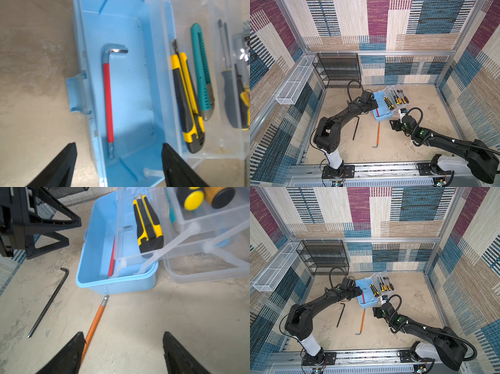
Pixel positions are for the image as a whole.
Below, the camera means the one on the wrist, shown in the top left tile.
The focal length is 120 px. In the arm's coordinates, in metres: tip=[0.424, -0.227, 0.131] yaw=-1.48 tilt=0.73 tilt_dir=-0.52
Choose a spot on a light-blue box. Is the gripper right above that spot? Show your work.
Light-blue box: pixel (131, 37)
Where the gripper would land: (101, 137)
Gap right in the picture ≈ 0.083 m
Gap up in the picture ≈ 0.153 m
Picture right, in the arm's axes = (cos(yaw), sin(yaw)) = (cos(-1.48), sin(-1.48)) = (0.091, -0.996)
Picture up, in the arm's axes = (-sin(yaw), cos(yaw)) = (0.996, 0.091)
Move = gap right × picture right + gap up × picture up = 0.083 × (0.091, -0.996) + 0.153 × (0.996, 0.091) = (0.160, -0.069) m
Target = tip + move = (0.424, -0.227) + (0.160, -0.069) = (0.584, -0.296) m
Length of the move = √(0.160² + (-0.069)²) = 0.174 m
Lined up (within 0.02 m)? 0.174 ≥ 0.02, so no
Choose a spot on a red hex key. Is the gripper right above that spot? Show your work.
Red hex key: pixel (108, 100)
Where the gripper would land: (101, 137)
Gap right in the picture ≈ 0.036 m
Gap up in the picture ≈ 0.035 m
Picture right, in the arm's axes = (cos(yaw), sin(yaw)) = (cos(-1.48), sin(-1.48)) = (0.091, -0.996)
Picture up, in the arm's axes = (-sin(yaw), cos(yaw)) = (0.996, 0.091)
Move = gap right × picture right + gap up × picture up = 0.036 × (0.091, -0.996) + 0.035 × (0.996, 0.091) = (0.038, -0.033) m
Target = tip + move = (0.424, -0.227) + (0.038, -0.033) = (0.462, -0.260) m
Length of the move = √(0.038² + (-0.033)²) = 0.050 m
Lined up (within 0.02 m)? 0.050 ≥ 0.02, so no
